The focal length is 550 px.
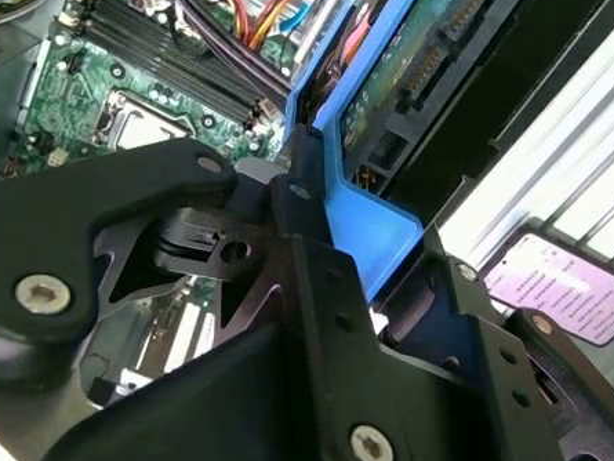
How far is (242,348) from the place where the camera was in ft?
0.26

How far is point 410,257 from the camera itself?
0.13m

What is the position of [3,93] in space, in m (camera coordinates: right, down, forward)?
(-0.215, -0.097, 0.383)

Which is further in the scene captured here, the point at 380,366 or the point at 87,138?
the point at 87,138

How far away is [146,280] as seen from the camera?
10.3 centimetres

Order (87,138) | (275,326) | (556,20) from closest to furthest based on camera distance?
(275,326), (556,20), (87,138)

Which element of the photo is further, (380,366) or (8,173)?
(8,173)

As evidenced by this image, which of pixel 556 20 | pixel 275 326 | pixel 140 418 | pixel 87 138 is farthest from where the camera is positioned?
pixel 87 138

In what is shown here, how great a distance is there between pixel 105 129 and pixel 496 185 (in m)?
0.32

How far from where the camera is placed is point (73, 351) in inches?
2.65

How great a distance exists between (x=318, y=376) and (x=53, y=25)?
404 mm

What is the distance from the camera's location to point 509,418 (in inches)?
3.17

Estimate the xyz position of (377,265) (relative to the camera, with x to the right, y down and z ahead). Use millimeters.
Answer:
(17, 9, 133)

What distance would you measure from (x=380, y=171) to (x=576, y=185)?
0.38m

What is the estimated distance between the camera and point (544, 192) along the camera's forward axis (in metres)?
0.46

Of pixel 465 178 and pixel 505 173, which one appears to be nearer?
pixel 465 178

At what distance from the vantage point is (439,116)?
13.1 cm

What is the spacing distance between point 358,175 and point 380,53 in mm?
36

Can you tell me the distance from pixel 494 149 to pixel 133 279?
88 mm

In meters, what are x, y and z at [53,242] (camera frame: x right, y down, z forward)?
(-0.035, 0.002, 0.074)

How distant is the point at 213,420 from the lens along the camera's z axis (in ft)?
0.22

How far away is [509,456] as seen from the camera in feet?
0.24

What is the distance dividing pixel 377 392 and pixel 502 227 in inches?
17.24
